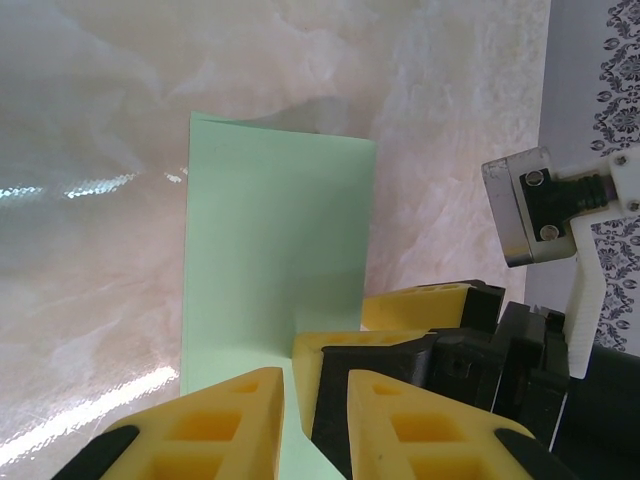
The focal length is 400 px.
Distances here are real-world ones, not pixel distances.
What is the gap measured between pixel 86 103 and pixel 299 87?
0.089 metres

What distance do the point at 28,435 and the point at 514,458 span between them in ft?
0.428

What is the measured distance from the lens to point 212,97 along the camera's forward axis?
0.468 feet

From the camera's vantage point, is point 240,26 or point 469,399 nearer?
point 469,399

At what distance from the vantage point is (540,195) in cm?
11.9

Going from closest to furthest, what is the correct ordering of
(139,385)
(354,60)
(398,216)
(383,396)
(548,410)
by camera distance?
(383,396)
(548,410)
(139,385)
(354,60)
(398,216)

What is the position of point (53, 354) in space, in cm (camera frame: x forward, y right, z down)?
(11.7, -7.8, 3.3)

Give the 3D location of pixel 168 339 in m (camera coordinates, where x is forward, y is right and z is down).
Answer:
(0.144, -0.053, 0.035)

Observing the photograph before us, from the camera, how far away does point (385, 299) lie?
210 mm

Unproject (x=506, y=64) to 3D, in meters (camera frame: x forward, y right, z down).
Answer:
(0.348, 0.172, -0.160)

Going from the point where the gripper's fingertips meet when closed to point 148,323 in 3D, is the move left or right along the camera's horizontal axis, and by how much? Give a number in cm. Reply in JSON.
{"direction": "left", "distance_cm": 5.9}

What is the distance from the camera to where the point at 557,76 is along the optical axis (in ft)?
1.661

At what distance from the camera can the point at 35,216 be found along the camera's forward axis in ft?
0.356

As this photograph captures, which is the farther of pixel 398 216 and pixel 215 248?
pixel 398 216

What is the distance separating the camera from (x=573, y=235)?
0.396ft

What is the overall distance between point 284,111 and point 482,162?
234 mm

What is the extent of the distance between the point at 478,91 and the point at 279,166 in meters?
0.221

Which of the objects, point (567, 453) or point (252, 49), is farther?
point (252, 49)

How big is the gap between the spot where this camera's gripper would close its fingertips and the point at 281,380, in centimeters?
1.1

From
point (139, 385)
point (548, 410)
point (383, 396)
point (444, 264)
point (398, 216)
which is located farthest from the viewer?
point (444, 264)

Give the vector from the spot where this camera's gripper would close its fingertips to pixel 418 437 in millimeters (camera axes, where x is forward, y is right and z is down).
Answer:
(-21, 19, 2)

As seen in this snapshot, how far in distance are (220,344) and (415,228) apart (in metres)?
0.161

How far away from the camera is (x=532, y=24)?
1.251ft

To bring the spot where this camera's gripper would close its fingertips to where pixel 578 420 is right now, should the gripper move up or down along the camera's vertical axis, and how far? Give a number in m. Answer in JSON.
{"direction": "down", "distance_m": 0.017}

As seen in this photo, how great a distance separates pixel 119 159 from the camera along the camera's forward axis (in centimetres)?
12.3

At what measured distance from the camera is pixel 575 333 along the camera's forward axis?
12.3 centimetres

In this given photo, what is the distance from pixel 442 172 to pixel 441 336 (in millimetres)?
190
